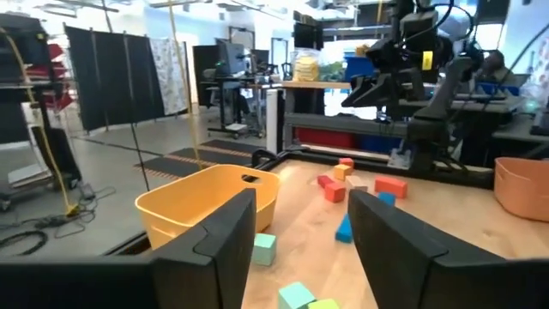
lateral offset of the light blue cube @ (263, 253) from the gripper fingers, in cm? Round it.
The sideways correction needed to align the end effector with the light blue cube @ (263, 253) is 3 cm to the left.
Along the approach direction, how far is the light-blue cube @ (296, 297) past the fingertips, in cm? Round it.
For the fingertips to be even with the light-blue cube @ (296, 297), the arm must advance 12 cm.
depth from camera for the light blue cube @ (263, 253)
(in cm) Round it.
From where the picture was taken, the light blue cube @ (263, 253) is about 37 cm away.
In its own camera frame, must the tool tip rise or drop to point straight at the light-blue cube @ (296, 297)?
In the wrist camera frame, the gripper points at the light-blue cube @ (296, 297) by going down.
